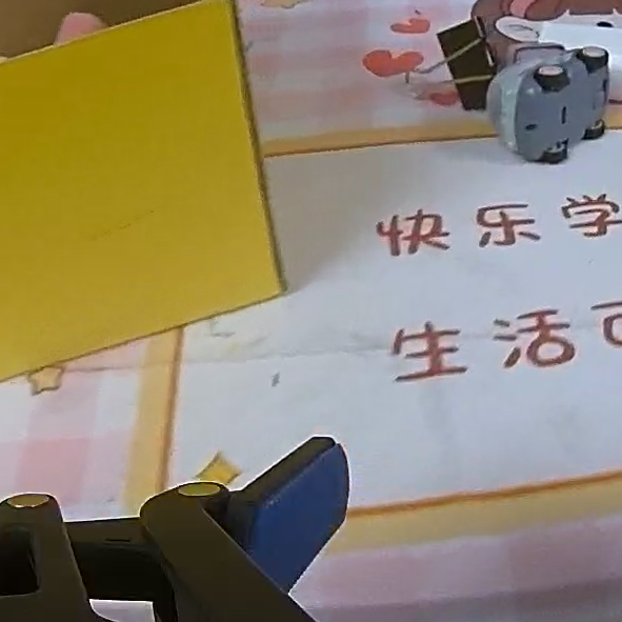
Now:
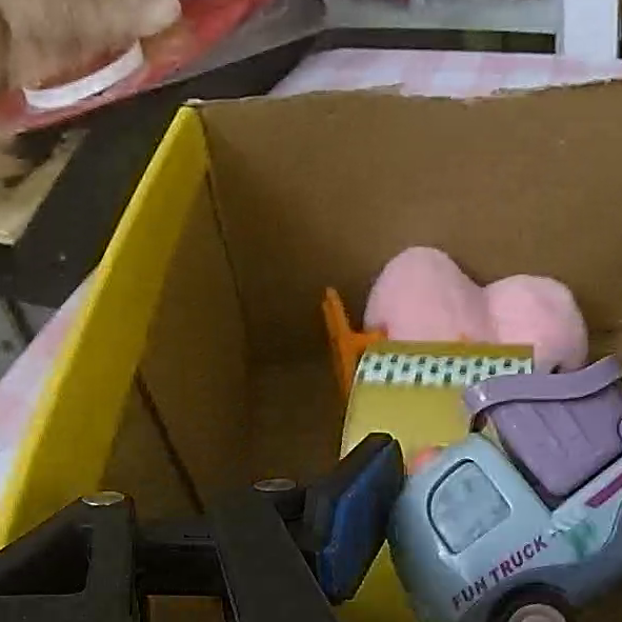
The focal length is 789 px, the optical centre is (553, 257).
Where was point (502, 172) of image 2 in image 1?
out of view
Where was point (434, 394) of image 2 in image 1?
out of view
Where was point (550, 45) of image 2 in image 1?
out of view
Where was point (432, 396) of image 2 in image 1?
out of view
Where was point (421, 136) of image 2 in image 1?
out of view
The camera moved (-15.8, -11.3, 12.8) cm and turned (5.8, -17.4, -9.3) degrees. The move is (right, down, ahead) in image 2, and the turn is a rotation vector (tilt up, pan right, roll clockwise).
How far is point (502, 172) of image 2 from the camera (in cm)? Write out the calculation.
Match in image 1: out of view, so can't triangulate
Depth ≈ 26.5 cm
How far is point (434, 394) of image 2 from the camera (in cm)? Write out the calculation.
Match in image 1: out of view, so can't triangulate
Depth ≈ 17.9 cm
